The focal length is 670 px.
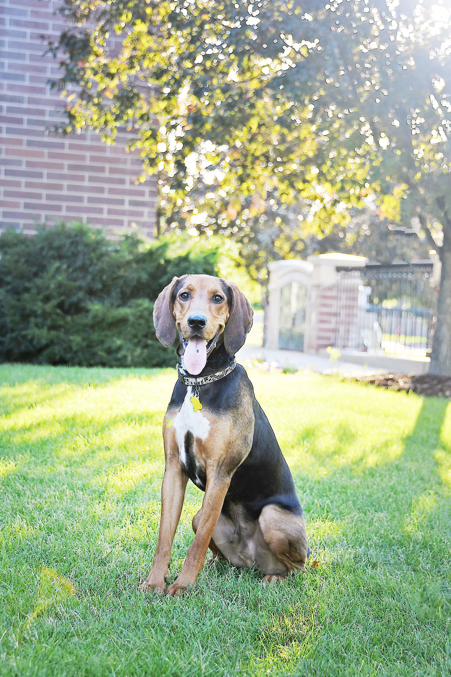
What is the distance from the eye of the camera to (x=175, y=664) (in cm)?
233

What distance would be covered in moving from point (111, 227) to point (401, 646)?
8.89 m

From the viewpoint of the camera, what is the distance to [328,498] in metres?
4.53

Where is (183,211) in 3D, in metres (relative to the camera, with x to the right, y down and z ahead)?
(-1.12, -3.37, 17.64)

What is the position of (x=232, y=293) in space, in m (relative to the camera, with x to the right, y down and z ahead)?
(0.03, -0.20, 3.02)

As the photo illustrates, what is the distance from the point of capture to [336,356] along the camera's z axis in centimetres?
1241

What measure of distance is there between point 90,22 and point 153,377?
6175mm

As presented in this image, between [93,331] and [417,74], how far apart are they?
5134 millimetres

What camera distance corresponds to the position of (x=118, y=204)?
34.7ft

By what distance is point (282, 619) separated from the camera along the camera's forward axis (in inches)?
108

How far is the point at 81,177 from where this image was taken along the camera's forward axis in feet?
34.4

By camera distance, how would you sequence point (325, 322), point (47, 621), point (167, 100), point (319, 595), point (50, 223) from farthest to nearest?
point (325, 322)
point (50, 223)
point (167, 100)
point (319, 595)
point (47, 621)

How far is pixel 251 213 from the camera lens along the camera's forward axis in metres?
16.0

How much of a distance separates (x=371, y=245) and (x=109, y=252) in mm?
17146

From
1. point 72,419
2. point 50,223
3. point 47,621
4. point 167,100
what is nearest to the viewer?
point 47,621

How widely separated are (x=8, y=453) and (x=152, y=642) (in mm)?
2624

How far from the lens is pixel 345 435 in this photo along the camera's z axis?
631 cm

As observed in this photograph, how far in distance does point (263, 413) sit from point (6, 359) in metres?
6.89

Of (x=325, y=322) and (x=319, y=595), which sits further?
(x=325, y=322)

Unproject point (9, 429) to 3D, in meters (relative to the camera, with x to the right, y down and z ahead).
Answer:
(-1.70, 0.71, 5.25)

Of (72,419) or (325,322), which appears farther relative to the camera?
(325,322)

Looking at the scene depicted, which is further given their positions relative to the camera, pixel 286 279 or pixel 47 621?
pixel 286 279

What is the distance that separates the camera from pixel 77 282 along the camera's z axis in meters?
9.07
